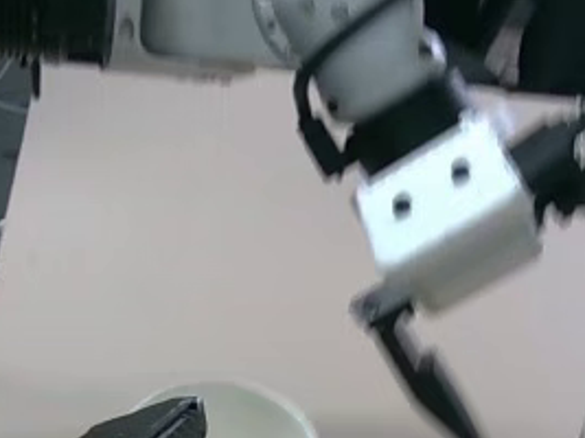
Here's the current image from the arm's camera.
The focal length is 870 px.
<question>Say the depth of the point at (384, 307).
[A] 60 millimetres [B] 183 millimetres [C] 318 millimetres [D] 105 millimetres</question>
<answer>C</answer>
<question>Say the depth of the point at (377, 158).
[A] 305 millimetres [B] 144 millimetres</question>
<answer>A</answer>
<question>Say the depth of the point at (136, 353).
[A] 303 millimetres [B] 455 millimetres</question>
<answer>B</answer>
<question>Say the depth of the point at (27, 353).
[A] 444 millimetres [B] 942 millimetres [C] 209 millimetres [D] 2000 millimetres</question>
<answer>A</answer>
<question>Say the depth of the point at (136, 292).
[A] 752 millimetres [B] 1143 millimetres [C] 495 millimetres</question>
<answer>C</answer>
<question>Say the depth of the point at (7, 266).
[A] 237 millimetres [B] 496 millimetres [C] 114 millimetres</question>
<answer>B</answer>
